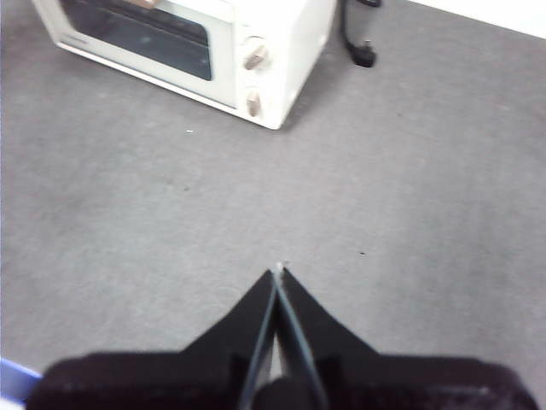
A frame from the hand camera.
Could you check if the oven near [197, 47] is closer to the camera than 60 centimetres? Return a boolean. true
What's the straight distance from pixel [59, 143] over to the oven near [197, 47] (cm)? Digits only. 23.8
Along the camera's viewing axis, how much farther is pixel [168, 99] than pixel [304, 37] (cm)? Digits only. 11.8
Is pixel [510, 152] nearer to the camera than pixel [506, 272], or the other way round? pixel [506, 272]
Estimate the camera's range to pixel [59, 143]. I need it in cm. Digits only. 53.1
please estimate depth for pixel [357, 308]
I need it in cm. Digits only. 46.7
